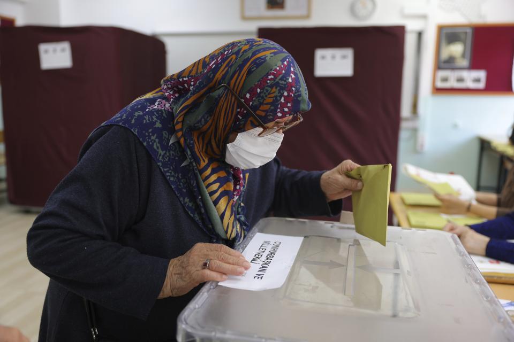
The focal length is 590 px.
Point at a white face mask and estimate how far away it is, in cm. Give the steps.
Position in the image: (252, 149)
Opposite edges: (225, 158), (283, 138)
Size in pixels = √((283 - 225)² + (158 - 138)²) = 61 px
Physical size ≈ 13.9 cm
Distance from the camera = focal length × physical size / size in pixels = 590 × 13.9 / 61 = 134.4 cm
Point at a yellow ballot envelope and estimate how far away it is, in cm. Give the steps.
Position in the image: (371, 200)
Opposite edges: (371, 239), (372, 165)
Size in pixels = √((372 - 371)² + (239 - 165)²) = 74 px
Physical size ≈ 15.8 cm
Distance from the camera = focal length × physical size / size in pixels = 590 × 15.8 / 74 = 126.0 cm
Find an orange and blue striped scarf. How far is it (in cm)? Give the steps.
Position in the image: (211, 122)
Opposite edges: (177, 195), (261, 40)
Size in pixels = √((261 - 177)² + (195 - 40)²) = 176 px
Physical size ≈ 38.1 cm
Distance from the camera = focal length × physical size / size in pixels = 590 × 38.1 / 176 = 127.7 cm
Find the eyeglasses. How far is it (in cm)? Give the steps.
Position in the image: (261, 124)
Opposite edges: (214, 90), (289, 128)
Size in pixels = √((289 - 214)² + (128 - 90)²) = 84 px
Physical size ≈ 18.9 cm
Distance from the camera = focal length × physical size / size in pixels = 590 × 18.9 / 84 = 132.8 cm
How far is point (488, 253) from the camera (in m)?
1.555
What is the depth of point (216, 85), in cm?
126.3
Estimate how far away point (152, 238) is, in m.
1.259
